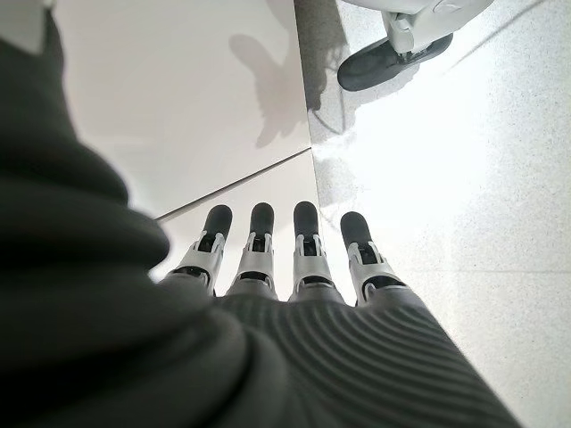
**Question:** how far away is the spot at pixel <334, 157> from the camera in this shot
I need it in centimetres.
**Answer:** Somewhere near 57 centimetres.

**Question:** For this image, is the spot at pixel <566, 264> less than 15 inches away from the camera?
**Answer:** no

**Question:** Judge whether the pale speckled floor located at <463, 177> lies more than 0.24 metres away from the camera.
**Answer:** yes

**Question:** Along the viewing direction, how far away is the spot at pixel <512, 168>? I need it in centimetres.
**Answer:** Roughly 47 centimetres.

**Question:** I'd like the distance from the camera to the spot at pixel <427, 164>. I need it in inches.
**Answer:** Its depth is about 20 inches.

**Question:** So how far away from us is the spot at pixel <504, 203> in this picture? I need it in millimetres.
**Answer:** 488 millimetres from the camera.

